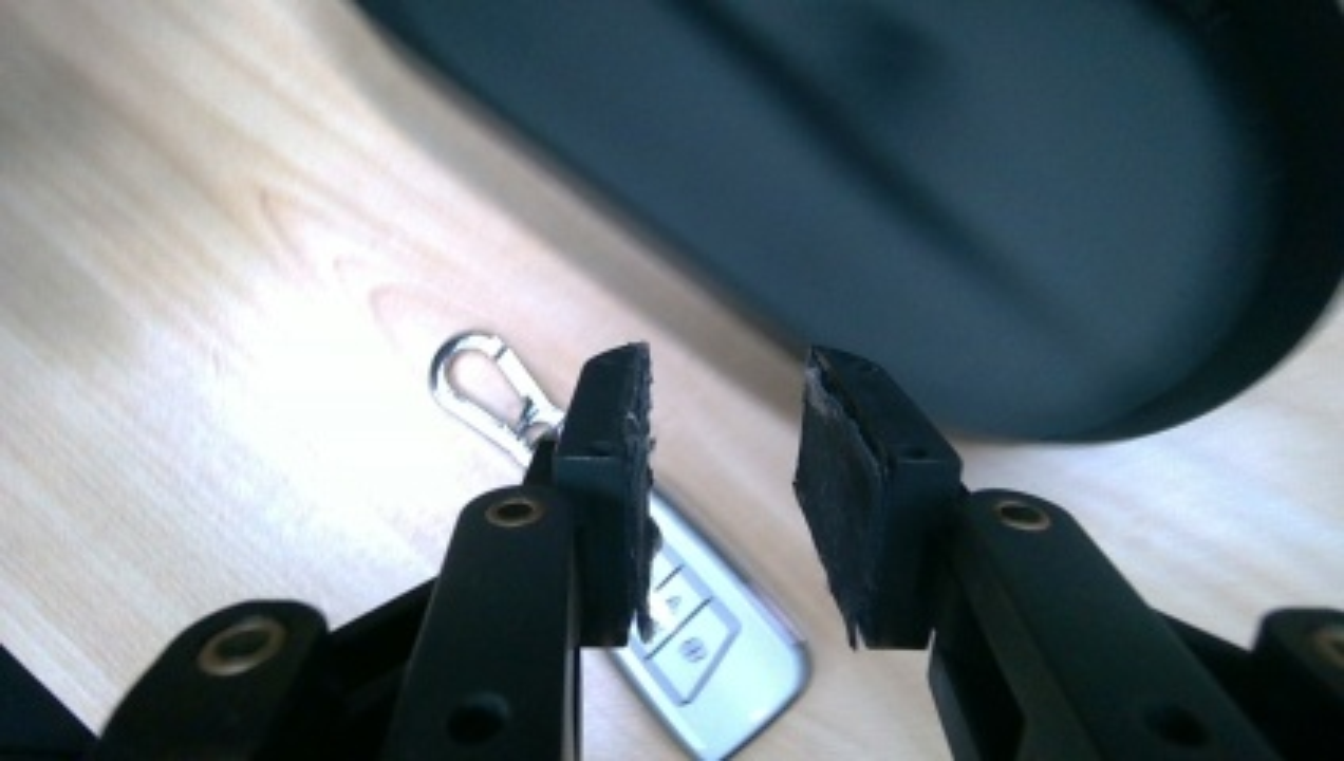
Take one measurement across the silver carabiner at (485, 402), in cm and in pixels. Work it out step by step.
True span ~ 2.2 cm
Edges: (466, 422), (522, 366)
Span in pixels = sqrt((522 - 466)**2 + (422 - 366)**2) = 79 px
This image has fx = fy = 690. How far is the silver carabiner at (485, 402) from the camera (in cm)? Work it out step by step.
Depth = focal length * true span / span in pixels = 690 * 2.2 / 79 = 19.2 cm
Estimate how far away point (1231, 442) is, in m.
0.18
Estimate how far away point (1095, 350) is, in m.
0.19
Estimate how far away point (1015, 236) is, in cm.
19.1
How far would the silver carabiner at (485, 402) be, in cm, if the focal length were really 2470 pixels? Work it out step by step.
Depth = focal length * true span / span in pixels = 2470 * 2.2 / 79 = 68.8 cm
